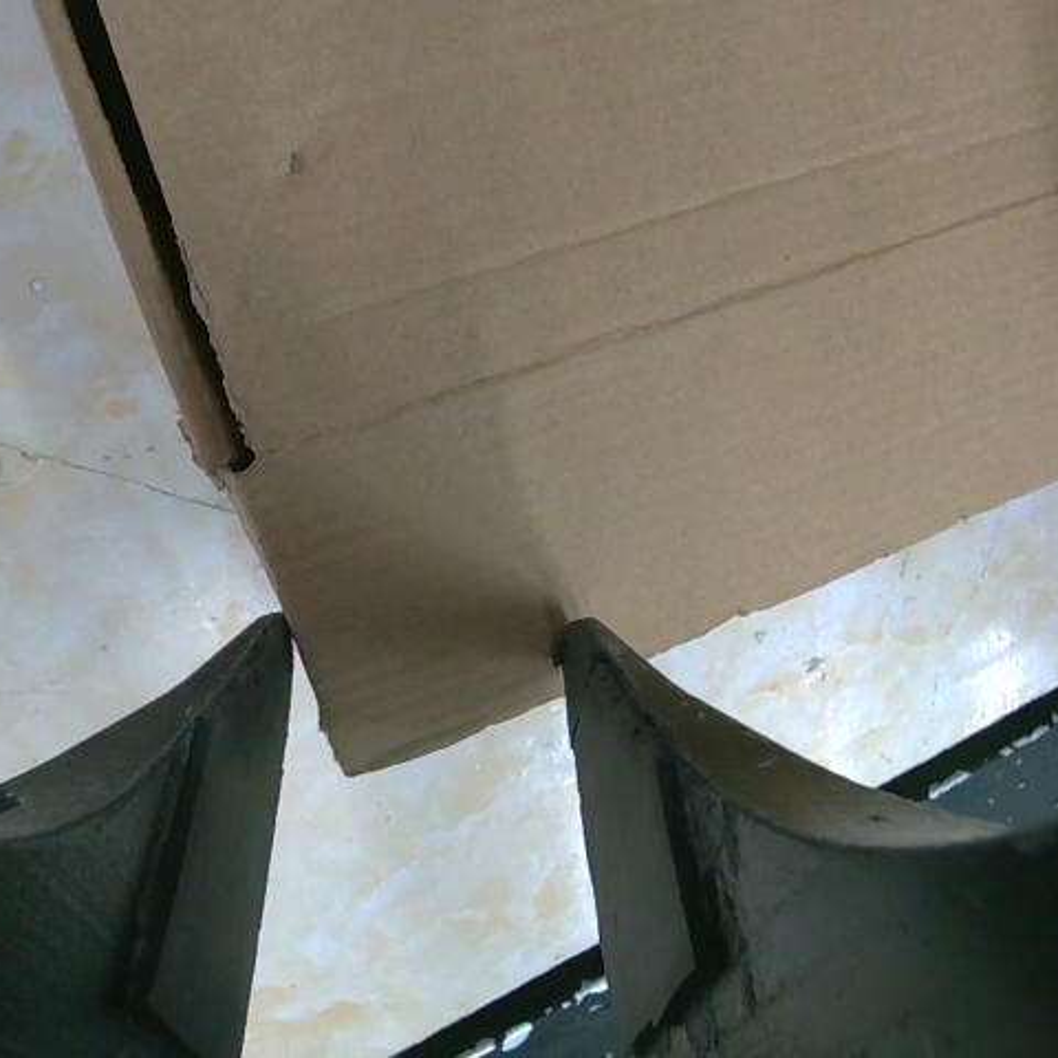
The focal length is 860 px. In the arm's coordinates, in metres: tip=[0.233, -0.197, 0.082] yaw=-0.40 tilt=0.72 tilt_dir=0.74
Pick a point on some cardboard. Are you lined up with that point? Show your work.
Cardboard: at (631, 314)
Where the gripper would land if it went straight down: (439, 641)
Offset right in the image ≈ 0.032 m
Offset up in the image ≈ 0.055 m
Image right, in the arm's axes = (cos(yaw), sin(yaw)) = (cos(-0.40), sin(-0.40)) = (0.921, -0.389)
Image up, in the arm's axes = (-sin(yaw), cos(yaw)) = (0.389, 0.921)
Move = offset right × image right + offset up × image up = 0.032 × (0.921, -0.389) + 0.055 × (0.389, 0.921) = (0.051, 0.038) m
Target = tip + move = (0.233, -0.197) + (0.051, 0.038) = (0.284, -0.159) m
Distance to move = √(0.051² + 0.038²) = 0.064 m
Lined up (within 0.02 m)? 0.064 ≥ 0.02, so no
